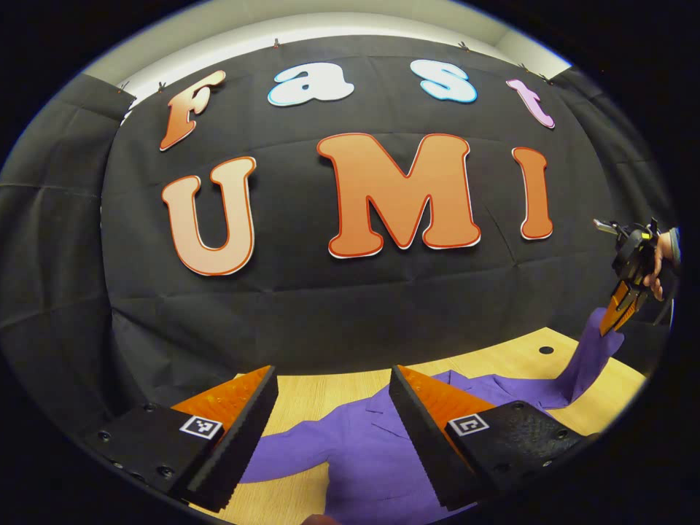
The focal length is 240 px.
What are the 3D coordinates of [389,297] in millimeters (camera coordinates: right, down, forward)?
(101, 98, 577)

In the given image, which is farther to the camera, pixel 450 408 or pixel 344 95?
pixel 344 95

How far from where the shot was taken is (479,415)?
6.6 centimetres

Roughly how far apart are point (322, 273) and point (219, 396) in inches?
18.39

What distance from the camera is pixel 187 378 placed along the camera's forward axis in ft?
1.929

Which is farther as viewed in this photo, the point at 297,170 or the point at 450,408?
the point at 297,170

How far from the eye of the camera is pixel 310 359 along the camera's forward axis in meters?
0.635

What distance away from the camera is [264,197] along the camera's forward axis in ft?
1.676

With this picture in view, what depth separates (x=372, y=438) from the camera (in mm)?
352

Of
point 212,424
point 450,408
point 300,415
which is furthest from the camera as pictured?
point 300,415

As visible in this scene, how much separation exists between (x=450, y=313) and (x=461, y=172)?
0.425m

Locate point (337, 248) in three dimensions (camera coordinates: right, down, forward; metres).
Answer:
(-0.027, -0.037, 0.532)

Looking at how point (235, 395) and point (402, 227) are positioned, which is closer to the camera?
point (235, 395)

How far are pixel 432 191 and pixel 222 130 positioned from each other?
0.592 metres

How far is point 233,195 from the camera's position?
1.652ft

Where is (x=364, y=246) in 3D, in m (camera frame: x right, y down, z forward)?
(0.034, -0.041, 0.530)

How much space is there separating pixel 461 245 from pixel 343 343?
43.3cm

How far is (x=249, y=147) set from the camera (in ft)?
1.621

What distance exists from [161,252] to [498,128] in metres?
1.072

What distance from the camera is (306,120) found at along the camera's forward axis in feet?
1.582

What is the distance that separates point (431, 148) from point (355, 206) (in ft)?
0.834

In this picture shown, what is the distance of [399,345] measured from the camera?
63.2 centimetres

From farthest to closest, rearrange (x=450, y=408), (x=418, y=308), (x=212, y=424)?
(x=418, y=308) > (x=450, y=408) > (x=212, y=424)
